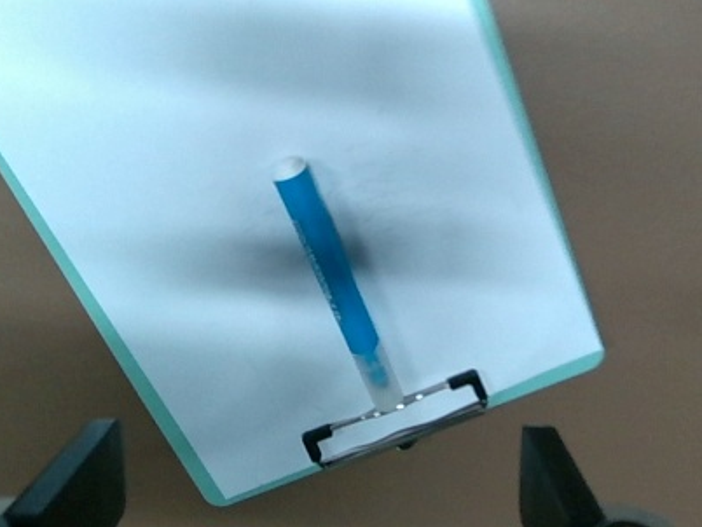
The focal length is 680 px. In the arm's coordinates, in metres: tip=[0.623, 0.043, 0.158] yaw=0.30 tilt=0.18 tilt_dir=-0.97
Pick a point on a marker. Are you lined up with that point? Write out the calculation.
Marker: pixel (320, 238)
Where the gripper would land: (327, 239)
Offset right in the picture ≈ -0.004 m
Offset up in the picture ≈ 0.001 m
Picture right, in the arm's axes = (cos(yaw), sin(yaw)) = (cos(0.30), sin(0.30)) = (0.955, 0.296)
Picture up, in the arm's axes = (-sin(yaw), cos(yaw)) = (-0.296, 0.955)
Move = offset right * picture right + offset up * picture up = -0.004 * (0.955, 0.296) + 0.001 * (-0.296, 0.955) = (-0.004, 0.000) m
Target = tip + move = (0.623, 0.043) + (-0.004, 0.000) = (0.619, 0.043) m
Length of the move = sqrt((-0.004)^2 + 0.000^2) = 0.004 m
Lined up (within 0.02 m)? 0.004 < 0.02, so yes
